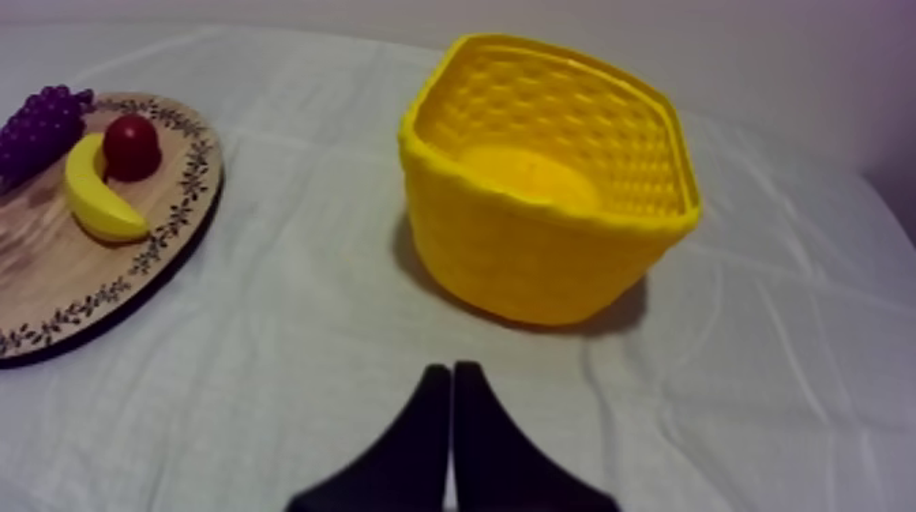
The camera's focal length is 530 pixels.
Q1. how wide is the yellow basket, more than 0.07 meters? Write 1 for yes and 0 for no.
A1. 1

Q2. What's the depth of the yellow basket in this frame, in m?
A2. The yellow basket sits 0.261 meters from the camera.

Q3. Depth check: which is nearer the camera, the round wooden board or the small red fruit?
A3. Of the round wooden board and the small red fruit, the lower depth value goes to the round wooden board.

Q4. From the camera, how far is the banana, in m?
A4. Seen from the camera, the banana lies at a depth of 0.287 meters.

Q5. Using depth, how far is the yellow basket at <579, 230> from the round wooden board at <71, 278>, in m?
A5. In the real scene, the yellow basket at <579, 230> and the round wooden board at <71, 278> are separated by 0.319 meters, point to point.

